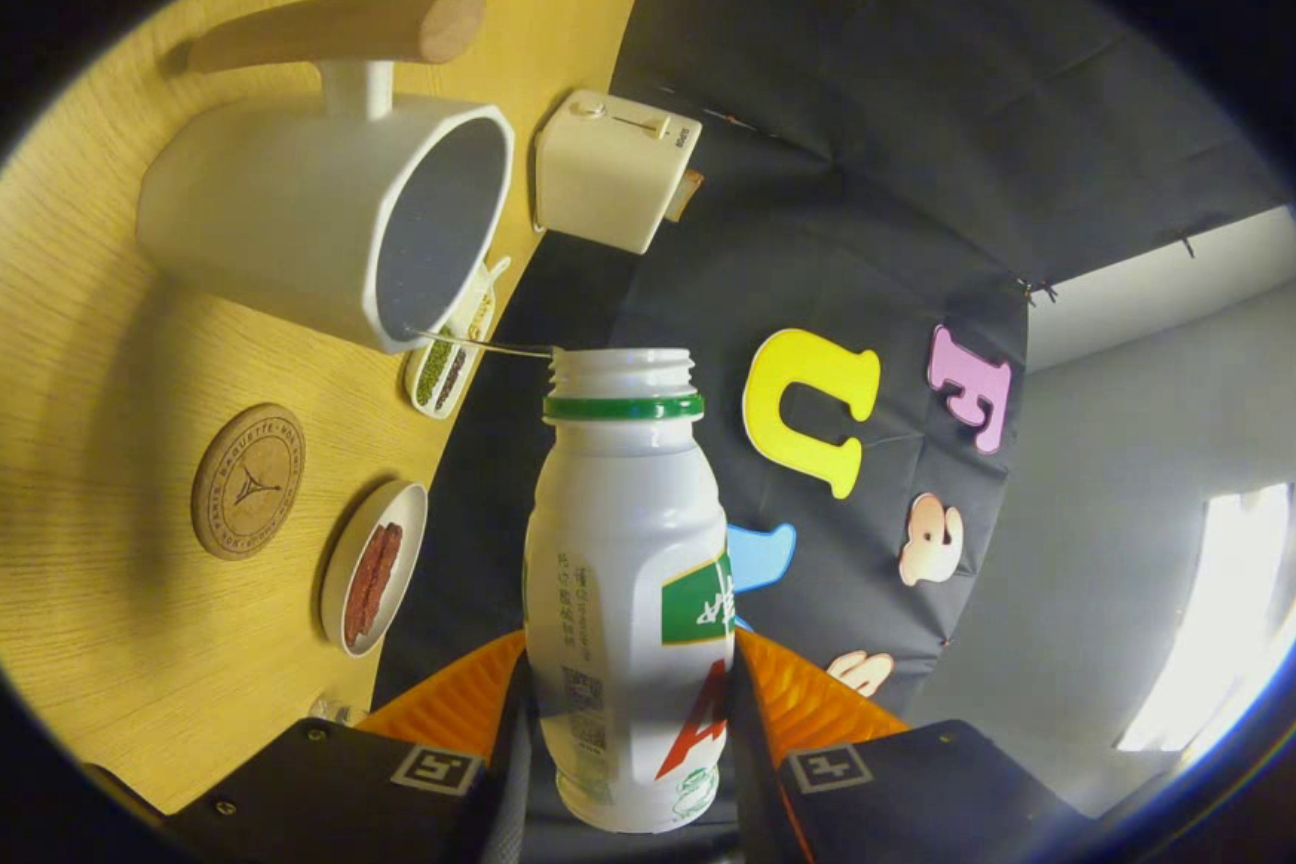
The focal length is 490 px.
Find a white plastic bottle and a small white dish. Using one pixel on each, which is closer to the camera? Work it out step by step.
White plastic bottle: pixel (624, 551), depth ≈ 9.4 cm
Small white dish: pixel (400, 492), depth ≈ 37.1 cm
Comparison: 9.4 < 37.1
Answer: white plastic bottle
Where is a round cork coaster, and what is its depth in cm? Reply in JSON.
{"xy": [242, 484], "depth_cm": 16.7}
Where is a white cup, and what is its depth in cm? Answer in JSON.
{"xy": [321, 202], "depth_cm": 7.4}
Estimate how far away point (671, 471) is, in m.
0.100
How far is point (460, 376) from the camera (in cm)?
48.0
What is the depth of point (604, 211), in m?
0.496
